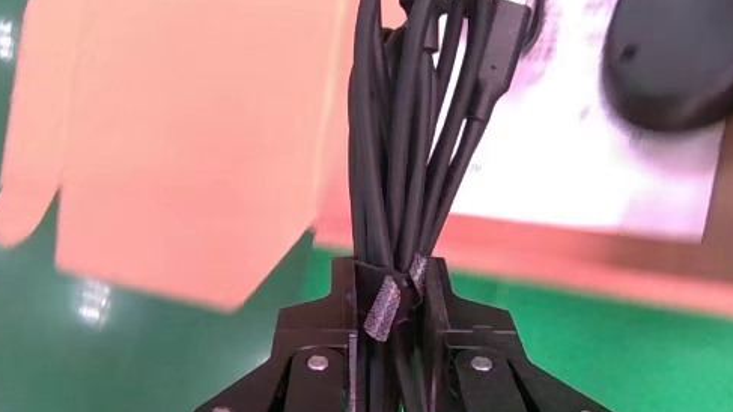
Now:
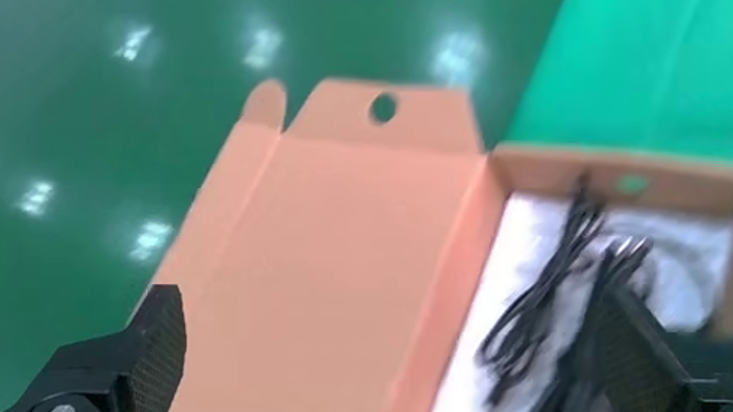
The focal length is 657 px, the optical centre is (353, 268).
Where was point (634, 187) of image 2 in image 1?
out of view
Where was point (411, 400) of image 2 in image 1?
hidden
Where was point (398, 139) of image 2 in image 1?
out of view
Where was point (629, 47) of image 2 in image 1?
out of view
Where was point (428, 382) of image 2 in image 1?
hidden
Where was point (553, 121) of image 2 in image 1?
out of view
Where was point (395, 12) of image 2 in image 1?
out of view
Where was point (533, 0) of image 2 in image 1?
out of view
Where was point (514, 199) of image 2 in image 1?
out of view
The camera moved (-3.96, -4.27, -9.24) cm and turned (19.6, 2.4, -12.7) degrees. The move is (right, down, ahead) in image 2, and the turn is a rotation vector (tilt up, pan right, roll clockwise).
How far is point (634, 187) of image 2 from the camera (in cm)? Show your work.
Match in image 1: out of view, so can't triangulate
Depth: about 39.9 cm
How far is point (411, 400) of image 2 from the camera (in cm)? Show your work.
Match in image 1: hidden, so can't triangulate
Depth: about 40.1 cm
